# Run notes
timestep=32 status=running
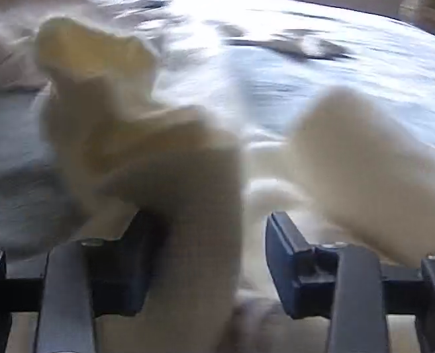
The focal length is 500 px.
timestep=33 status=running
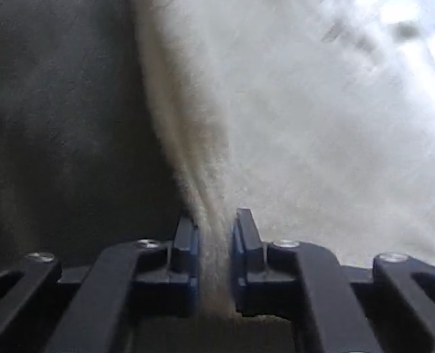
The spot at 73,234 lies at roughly 7.6 inches from the camera.
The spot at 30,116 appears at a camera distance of 8.0 inches.
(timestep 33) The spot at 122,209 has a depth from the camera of 8.3 inches.
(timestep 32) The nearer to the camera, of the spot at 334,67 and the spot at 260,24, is the spot at 334,67.
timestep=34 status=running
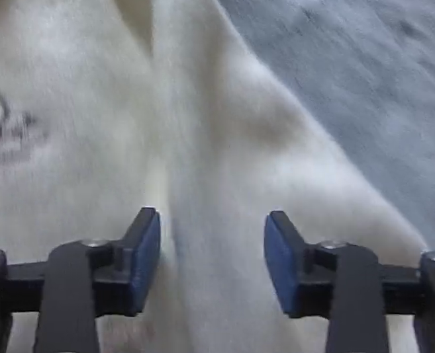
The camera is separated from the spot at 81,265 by 3.7 inches.
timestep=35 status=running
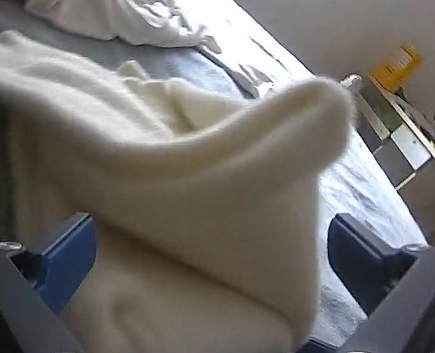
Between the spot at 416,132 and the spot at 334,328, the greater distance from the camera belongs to the spot at 416,132.
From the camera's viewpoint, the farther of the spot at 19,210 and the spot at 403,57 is the spot at 403,57.
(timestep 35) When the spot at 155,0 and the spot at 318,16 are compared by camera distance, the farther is the spot at 318,16.
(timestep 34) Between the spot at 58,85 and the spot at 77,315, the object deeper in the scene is the spot at 58,85.
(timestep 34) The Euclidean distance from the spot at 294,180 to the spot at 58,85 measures 4.2 inches.
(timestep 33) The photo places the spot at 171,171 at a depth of 9.2 inches.
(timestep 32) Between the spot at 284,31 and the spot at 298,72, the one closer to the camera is the spot at 298,72.
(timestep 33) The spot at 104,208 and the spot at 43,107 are 2.1 inches apart.
